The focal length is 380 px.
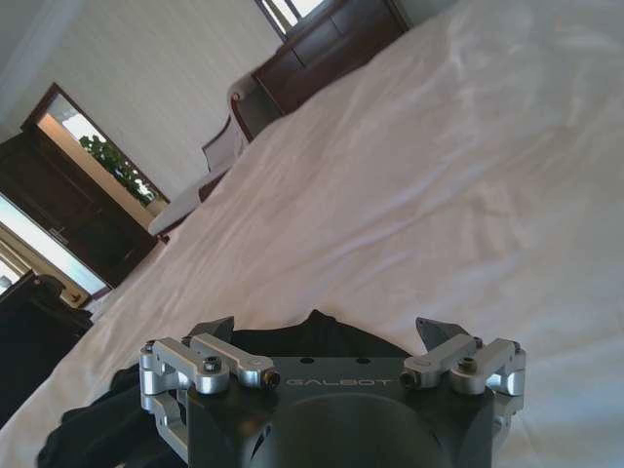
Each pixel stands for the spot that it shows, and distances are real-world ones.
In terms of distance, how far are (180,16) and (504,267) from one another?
3782 mm

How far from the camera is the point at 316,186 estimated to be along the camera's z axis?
25.58 inches

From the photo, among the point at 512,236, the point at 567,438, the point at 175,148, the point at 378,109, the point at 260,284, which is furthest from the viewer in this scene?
the point at 175,148

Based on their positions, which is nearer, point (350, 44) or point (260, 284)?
point (260, 284)

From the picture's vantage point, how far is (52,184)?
14.420ft

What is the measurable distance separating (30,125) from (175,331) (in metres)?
5.14

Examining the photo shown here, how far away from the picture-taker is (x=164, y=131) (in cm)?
403.1

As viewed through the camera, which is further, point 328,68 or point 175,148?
point 175,148

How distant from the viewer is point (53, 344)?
119.35 inches

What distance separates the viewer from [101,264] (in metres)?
4.54

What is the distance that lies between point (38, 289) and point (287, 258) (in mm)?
3375

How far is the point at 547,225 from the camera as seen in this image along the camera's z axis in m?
0.27

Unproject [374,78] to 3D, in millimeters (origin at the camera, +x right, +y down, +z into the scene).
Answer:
(177, -415, 998)

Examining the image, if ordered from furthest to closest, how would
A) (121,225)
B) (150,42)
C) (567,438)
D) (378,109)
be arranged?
(121,225) → (150,42) → (378,109) → (567,438)

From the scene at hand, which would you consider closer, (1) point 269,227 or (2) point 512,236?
(2) point 512,236

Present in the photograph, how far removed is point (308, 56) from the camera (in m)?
2.80

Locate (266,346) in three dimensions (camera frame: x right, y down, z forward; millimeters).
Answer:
(-40, 108, 371)

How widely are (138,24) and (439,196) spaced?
153.55 inches

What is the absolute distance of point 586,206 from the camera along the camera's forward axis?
0.26 m

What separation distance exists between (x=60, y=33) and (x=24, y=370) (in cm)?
307.4

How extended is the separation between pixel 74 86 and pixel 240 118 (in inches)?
89.30

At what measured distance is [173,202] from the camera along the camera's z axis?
415.0 cm

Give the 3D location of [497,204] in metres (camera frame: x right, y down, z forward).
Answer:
(0.166, -0.028, 0.331)
